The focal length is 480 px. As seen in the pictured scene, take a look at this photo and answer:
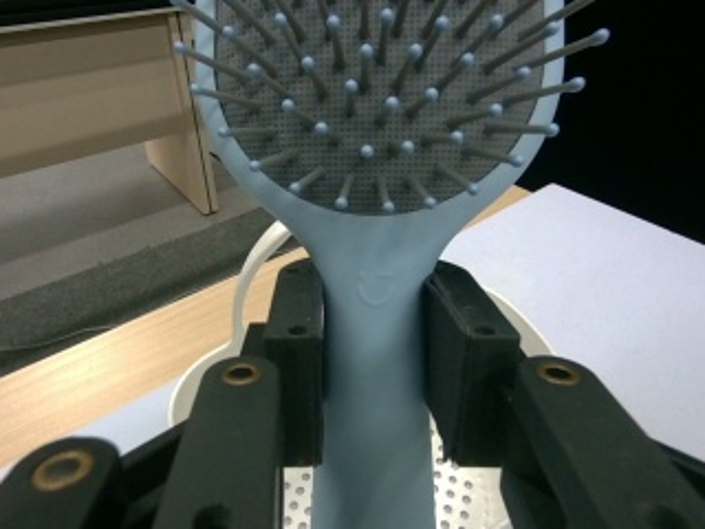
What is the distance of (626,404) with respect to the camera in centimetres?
31.3

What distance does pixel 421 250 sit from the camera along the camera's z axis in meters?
0.091

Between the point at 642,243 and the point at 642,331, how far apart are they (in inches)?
4.91

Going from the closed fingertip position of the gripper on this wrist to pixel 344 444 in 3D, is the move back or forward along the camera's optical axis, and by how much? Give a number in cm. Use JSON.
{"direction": "back", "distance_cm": 1.9}

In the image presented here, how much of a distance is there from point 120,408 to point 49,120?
129.4 centimetres

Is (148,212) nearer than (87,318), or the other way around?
(87,318)

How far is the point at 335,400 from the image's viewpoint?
3.75 inches

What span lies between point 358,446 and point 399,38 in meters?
0.076

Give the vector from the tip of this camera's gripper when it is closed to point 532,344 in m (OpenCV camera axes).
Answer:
(0.077, 0.029, 0.106)

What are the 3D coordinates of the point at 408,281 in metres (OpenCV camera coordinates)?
(0.011, 0.003, 0.093)

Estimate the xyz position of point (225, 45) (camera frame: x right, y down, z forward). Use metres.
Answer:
(-0.022, -0.039, 0.083)

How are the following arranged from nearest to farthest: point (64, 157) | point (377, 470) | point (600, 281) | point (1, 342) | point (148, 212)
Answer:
point (377, 470)
point (600, 281)
point (1, 342)
point (64, 157)
point (148, 212)

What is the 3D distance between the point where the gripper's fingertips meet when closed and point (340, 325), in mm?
22

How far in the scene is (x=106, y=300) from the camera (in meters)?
1.373

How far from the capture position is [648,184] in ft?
2.618

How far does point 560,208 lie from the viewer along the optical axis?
0.501m

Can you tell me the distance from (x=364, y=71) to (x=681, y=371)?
35.5 centimetres

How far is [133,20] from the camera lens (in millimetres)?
1270

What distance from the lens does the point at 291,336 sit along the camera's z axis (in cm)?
7.6

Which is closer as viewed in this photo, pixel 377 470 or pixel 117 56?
pixel 377 470

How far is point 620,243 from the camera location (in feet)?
1.483

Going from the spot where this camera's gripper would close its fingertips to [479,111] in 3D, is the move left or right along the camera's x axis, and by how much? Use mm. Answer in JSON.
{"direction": "right", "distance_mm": 18}

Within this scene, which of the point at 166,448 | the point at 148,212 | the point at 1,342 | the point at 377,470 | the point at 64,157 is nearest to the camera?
the point at 166,448

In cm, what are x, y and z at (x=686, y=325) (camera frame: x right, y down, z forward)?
(25.1, 4.6, 37.0)

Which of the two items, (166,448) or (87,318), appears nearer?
(166,448)

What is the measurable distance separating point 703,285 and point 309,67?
0.447m

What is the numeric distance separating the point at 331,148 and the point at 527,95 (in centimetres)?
3.4
